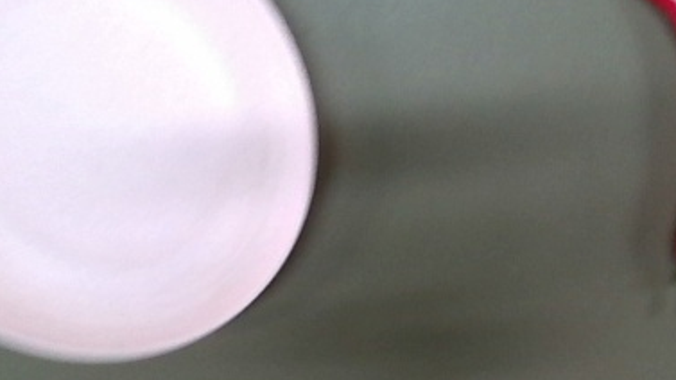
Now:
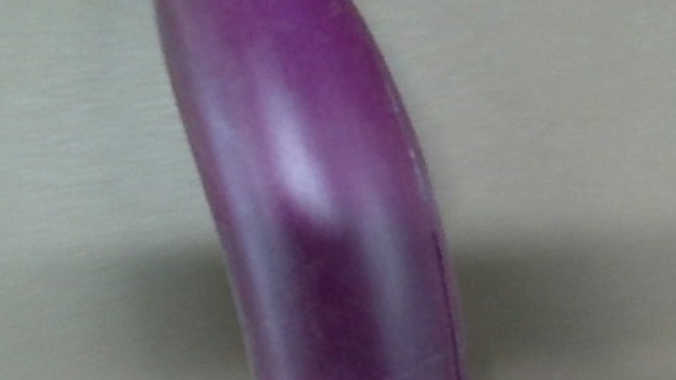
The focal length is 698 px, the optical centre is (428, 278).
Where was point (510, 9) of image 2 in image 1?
out of view
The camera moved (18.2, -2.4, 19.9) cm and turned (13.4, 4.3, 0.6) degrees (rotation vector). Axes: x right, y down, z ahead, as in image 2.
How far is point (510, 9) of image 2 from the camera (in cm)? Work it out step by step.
Match in image 1: out of view, so can't triangulate
Depth by eye ≈ 14.9 cm
